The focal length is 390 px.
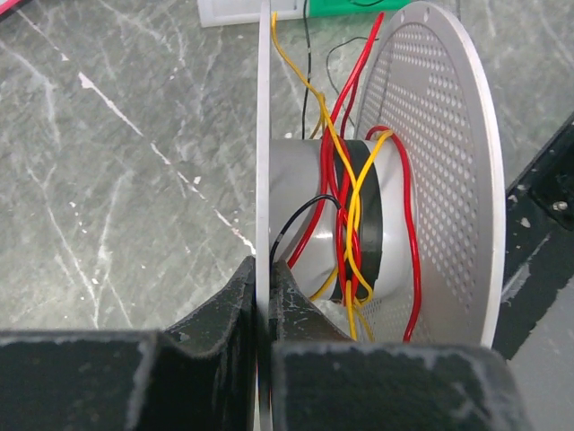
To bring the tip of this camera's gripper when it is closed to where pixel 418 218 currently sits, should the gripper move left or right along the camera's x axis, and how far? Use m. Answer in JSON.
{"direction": "right", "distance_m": 0.058}

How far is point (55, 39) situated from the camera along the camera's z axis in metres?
0.424

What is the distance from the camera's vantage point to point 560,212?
0.449 m

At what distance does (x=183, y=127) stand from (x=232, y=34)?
127 mm

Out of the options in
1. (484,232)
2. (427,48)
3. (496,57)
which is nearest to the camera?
(484,232)

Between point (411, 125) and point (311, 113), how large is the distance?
0.972 ft

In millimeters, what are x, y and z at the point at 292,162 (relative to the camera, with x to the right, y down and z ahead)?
(2, -22, 162)

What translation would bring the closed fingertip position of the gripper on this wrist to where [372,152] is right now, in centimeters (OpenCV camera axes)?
(4.3, -4.5, 1.3)

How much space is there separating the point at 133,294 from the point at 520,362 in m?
0.420

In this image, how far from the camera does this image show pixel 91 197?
0.399 meters

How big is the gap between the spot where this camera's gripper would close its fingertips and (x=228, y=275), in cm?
26.3

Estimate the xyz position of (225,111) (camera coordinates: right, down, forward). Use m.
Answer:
(-0.069, -0.116, 0.433)

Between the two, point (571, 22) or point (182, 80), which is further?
point (571, 22)

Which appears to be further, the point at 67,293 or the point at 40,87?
the point at 40,87

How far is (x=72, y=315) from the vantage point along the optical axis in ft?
1.239

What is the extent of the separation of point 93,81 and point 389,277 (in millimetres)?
403

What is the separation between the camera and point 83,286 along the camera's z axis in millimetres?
384

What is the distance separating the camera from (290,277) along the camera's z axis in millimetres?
118

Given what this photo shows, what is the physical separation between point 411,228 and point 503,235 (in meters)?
0.050

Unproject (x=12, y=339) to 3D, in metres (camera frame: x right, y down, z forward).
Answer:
(-0.025, 0.011, 0.034)

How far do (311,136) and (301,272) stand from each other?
11.66 inches

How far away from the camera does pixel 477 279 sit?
4.34 inches

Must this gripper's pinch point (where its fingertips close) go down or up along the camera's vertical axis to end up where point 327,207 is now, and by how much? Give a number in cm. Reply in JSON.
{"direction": "up", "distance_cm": 2.1}

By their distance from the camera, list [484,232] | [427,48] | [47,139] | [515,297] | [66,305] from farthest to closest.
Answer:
[515,297], [47,139], [66,305], [427,48], [484,232]

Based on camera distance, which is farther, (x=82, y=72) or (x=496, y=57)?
(x=496, y=57)

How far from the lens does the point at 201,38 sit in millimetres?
445

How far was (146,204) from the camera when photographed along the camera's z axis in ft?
1.329
